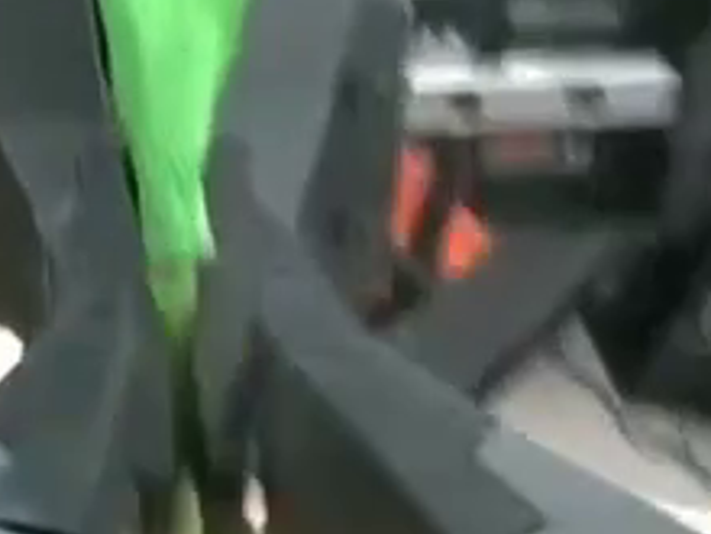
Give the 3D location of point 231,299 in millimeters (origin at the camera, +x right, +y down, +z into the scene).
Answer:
(-13, 3, 107)

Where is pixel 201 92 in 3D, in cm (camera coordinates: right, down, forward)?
(-1.8, -2.1, 12.3)

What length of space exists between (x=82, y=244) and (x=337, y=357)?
3.6 cm

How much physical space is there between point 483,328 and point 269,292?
376mm

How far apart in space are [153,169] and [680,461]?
218.7 centimetres

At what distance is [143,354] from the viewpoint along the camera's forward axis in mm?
93

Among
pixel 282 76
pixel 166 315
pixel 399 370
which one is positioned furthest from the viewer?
pixel 282 76

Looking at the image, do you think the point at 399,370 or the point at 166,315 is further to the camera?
the point at 166,315

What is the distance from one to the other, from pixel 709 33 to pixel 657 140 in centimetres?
2.1

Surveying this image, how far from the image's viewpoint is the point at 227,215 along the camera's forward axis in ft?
0.383

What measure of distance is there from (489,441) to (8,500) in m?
0.034

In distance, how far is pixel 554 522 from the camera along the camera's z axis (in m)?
0.068

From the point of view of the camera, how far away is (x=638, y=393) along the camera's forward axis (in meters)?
2.302

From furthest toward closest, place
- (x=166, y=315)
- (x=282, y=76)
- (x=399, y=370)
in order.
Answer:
1. (x=282, y=76)
2. (x=166, y=315)
3. (x=399, y=370)

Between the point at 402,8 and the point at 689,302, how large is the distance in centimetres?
214.7

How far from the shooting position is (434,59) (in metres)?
0.186

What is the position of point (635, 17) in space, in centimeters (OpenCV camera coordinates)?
(4.8, -4.4, 19.8)

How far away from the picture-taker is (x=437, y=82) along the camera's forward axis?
0.185 m

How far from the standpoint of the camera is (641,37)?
0.199 metres

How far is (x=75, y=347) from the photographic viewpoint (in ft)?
0.281

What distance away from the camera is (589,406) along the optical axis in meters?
2.245
